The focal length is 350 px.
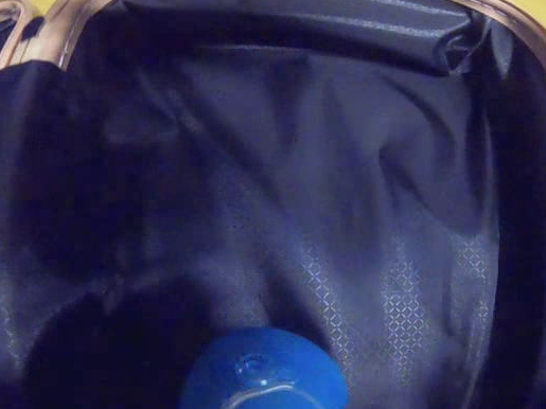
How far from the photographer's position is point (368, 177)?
160 mm

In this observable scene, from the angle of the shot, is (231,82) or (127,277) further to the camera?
(231,82)

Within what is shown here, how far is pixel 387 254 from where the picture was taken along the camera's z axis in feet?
0.497

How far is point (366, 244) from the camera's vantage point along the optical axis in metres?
0.152

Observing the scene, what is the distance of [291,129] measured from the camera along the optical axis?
6.38 inches

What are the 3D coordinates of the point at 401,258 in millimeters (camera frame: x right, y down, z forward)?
(61, 27, 152)

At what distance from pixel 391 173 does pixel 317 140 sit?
4.1 cm

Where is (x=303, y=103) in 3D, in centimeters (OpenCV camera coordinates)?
(1.6, -5.9, 16.5)

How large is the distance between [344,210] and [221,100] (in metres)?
0.086

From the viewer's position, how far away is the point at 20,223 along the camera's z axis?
0.093 metres

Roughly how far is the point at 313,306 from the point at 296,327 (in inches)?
0.52

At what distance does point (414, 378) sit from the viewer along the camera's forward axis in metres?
0.140

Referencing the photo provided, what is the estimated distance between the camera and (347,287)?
0.147 metres

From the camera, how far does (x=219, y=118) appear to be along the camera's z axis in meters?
0.161

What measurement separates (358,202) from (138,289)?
0.109 metres

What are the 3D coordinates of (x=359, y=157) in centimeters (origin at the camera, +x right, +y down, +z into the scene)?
(4.2, -2.7, 16.2)

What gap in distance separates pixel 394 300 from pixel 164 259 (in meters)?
0.108

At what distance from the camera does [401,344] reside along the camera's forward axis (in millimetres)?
143

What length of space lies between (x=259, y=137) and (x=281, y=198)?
35mm
